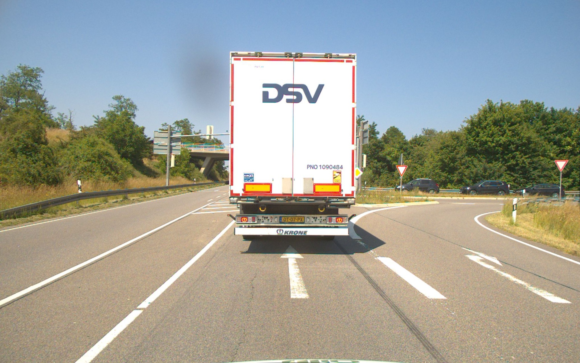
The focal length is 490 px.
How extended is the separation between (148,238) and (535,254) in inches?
360

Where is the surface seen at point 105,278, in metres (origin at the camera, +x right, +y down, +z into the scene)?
(-2.88, 1.45, 7.42)

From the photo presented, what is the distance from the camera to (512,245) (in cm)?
1232

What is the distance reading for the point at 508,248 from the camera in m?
11.6

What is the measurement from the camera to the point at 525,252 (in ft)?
35.9

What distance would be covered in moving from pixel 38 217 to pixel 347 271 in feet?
43.8

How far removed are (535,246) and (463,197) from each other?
98.1 ft

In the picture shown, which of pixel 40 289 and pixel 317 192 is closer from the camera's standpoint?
pixel 40 289

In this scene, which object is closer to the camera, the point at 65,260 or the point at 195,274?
the point at 195,274

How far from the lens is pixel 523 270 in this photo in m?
8.53

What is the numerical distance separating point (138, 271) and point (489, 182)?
44.1 meters

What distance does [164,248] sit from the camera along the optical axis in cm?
1072

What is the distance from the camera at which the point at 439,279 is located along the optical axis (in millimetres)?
7504

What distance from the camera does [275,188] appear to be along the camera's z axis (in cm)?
1019

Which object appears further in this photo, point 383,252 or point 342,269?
point 383,252

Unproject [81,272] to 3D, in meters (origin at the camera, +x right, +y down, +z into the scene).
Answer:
(-3.47, 1.45, 7.93)

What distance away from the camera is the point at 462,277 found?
7.78 meters

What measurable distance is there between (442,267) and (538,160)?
168 feet

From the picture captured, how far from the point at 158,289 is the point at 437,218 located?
52.7 ft

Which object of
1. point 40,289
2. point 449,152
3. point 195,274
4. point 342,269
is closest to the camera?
point 40,289

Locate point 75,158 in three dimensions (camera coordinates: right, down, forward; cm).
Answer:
(-1659, -145, 3691)

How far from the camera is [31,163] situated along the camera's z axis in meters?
29.6

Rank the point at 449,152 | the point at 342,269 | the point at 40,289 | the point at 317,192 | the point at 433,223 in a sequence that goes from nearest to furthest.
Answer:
the point at 40,289, the point at 342,269, the point at 317,192, the point at 433,223, the point at 449,152
